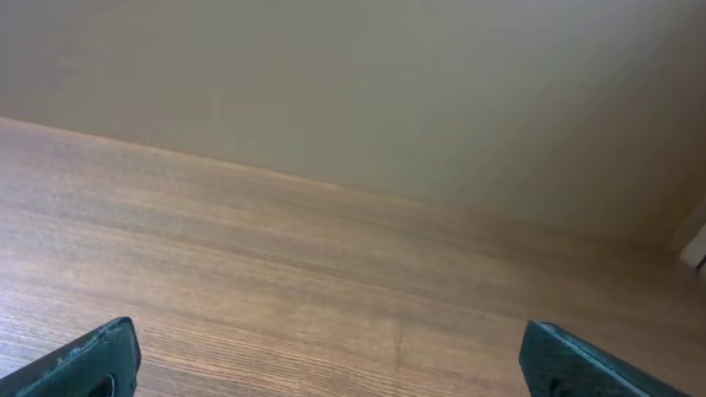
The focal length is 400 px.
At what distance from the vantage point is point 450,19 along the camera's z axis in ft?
1.68

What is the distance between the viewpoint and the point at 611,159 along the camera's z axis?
0.58 m

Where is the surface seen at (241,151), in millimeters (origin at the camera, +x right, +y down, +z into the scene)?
(-173, -73, 612)

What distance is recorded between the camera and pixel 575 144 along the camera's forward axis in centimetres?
57.5

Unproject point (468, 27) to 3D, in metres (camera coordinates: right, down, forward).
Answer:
(0.149, -0.222, 0.516)

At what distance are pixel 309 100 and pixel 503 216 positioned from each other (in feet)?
1.15

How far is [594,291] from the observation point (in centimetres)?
48.7

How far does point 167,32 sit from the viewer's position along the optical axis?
53.9 centimetres

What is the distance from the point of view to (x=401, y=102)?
0.56m

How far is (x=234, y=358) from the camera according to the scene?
0.995 feet

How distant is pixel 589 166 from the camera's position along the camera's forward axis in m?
0.59

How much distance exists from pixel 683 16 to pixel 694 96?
0.11m

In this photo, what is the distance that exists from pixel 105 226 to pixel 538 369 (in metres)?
0.45

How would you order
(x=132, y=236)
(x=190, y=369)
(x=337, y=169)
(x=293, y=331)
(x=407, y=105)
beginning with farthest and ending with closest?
(x=337, y=169) > (x=407, y=105) > (x=132, y=236) > (x=293, y=331) > (x=190, y=369)

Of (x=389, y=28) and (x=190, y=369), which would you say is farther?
(x=389, y=28)

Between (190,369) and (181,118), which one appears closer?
(190,369)

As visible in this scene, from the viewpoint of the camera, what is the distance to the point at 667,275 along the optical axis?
22.18 inches

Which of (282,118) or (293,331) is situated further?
(282,118)

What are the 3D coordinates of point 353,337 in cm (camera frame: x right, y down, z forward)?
(0.0, 12.0, 34.7)

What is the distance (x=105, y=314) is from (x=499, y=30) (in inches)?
21.17

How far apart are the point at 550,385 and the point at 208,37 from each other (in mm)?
577

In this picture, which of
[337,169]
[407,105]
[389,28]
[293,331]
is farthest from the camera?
[337,169]

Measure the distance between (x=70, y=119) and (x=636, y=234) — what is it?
2.961 feet
